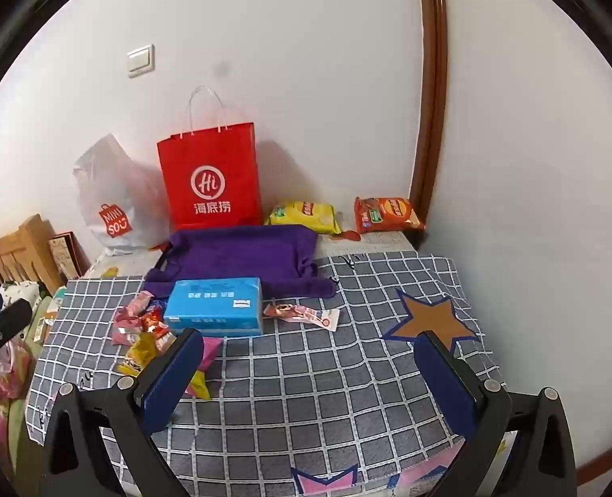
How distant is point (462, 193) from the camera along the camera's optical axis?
514mm

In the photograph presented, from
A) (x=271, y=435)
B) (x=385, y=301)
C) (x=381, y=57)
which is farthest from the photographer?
(x=381, y=57)

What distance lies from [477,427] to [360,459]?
0.857 ft

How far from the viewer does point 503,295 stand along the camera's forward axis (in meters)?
0.381

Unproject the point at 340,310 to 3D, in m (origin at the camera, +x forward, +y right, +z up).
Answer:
(0.413, 0.059, -0.106)

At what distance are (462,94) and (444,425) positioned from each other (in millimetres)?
678

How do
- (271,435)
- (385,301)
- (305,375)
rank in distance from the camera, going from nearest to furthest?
(271,435) → (305,375) → (385,301)

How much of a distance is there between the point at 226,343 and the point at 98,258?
1.737 feet

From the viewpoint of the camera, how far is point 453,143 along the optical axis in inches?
20.47

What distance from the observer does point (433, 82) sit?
0.492m

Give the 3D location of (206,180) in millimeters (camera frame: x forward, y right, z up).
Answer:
(517, -225, 156)

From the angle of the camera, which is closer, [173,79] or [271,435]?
[271,435]

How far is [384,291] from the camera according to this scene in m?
0.450

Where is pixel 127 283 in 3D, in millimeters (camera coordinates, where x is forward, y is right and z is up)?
(442, -396, -73)

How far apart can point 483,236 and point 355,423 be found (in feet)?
1.513

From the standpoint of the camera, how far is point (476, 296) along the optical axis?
47.1cm

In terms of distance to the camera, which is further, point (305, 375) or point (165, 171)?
point (165, 171)

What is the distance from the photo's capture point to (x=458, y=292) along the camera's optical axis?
1.579ft

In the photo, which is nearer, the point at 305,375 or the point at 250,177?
the point at 305,375

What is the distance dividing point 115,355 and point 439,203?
32.96 inches

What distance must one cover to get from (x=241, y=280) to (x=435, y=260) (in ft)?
1.432

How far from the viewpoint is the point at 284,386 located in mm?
295

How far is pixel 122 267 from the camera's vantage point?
502 mm
